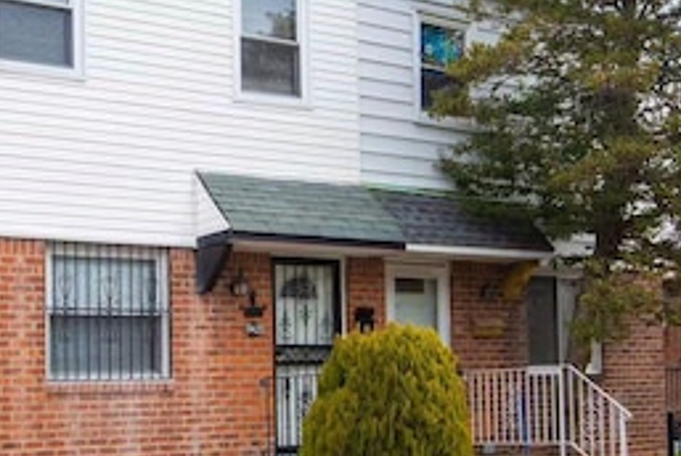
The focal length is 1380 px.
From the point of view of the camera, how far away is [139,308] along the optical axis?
1233cm

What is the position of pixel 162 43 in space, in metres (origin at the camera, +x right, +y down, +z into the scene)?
(-1.64, -1.71, 12.69)

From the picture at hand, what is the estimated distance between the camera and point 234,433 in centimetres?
1276

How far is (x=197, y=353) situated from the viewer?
1256 cm

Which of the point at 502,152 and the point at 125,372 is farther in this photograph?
the point at 502,152

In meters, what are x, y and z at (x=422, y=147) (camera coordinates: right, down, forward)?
(0.85, -0.85, 14.82)

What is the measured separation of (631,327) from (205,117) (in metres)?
6.08

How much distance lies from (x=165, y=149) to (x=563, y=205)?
4231mm

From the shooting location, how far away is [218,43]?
1312cm

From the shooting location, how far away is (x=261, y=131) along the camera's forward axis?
43.7ft

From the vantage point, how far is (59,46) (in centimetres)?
1205

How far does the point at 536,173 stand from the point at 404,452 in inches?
254

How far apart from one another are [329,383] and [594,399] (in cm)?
564

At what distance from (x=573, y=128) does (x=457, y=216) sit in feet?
4.75

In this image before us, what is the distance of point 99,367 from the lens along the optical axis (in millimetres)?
12037

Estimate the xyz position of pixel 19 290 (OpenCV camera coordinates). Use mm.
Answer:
(-2707, 528, 11482)

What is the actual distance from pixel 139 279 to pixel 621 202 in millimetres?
4847

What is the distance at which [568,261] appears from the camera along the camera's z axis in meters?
14.8

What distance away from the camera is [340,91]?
14040 mm
